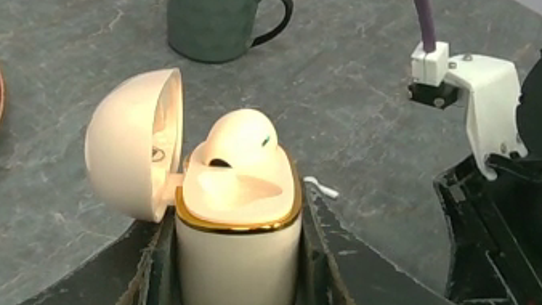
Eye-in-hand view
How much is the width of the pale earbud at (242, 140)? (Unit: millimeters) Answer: Approximately 14 millimeters.
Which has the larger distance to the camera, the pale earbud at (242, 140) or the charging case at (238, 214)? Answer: The pale earbud is farther.
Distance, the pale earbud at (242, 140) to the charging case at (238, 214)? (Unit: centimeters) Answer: Looks like 2.5 centimeters.
